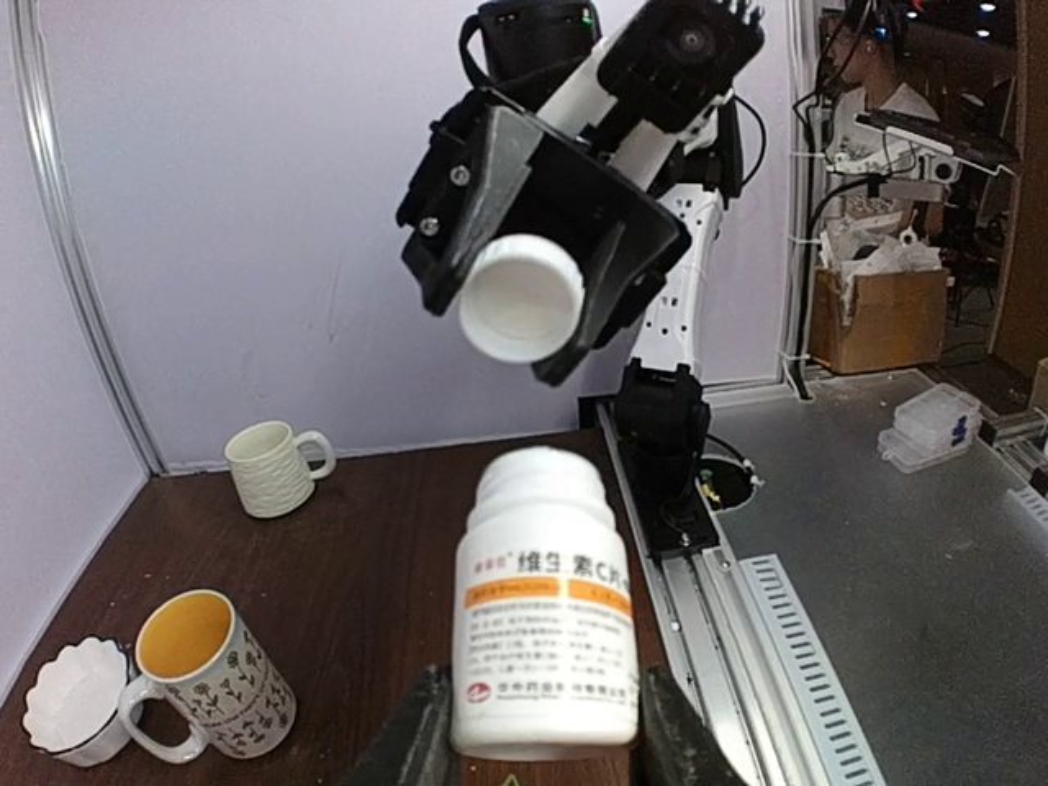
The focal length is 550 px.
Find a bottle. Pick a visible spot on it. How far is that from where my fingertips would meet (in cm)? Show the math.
Where the fingertips would meet: at (545, 695), depth: about 9.3 cm
Bottle: at (544, 654), depth: about 7.6 cm
Ahead = object depth - fingertip depth = 7.6 - 9.3 = -1.7 cm
Right of the fingertips: about 0.0 cm
Down from the fingertips: about -1.7 cm
Total distance = sqrt(ahead^2 + right^2 + down^2) = sqrt((-1.7)^2 + 0.0^2 + (-1.7)^2) = 2.4 cm
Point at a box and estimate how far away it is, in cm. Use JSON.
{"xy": [896, 328], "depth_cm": 71.3}
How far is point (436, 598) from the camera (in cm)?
49.0
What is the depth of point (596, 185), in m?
0.175
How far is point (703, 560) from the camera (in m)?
0.493
